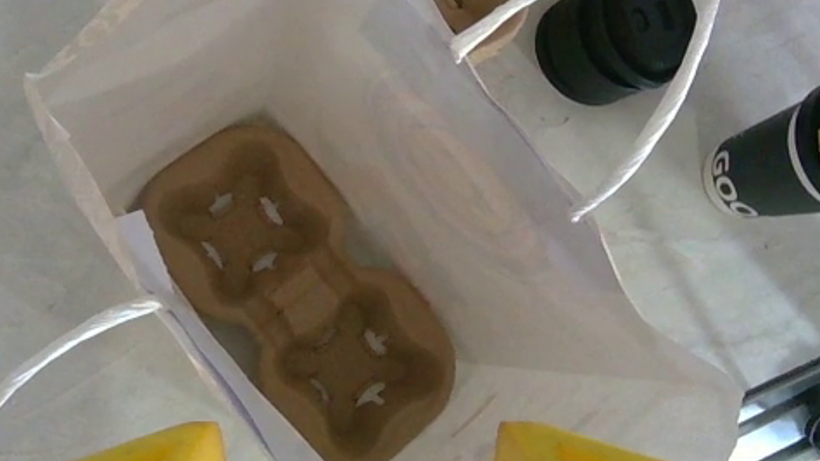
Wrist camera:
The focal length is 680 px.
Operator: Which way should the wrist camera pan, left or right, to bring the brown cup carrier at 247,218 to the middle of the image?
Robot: left
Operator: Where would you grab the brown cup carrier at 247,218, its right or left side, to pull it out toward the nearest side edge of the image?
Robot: left
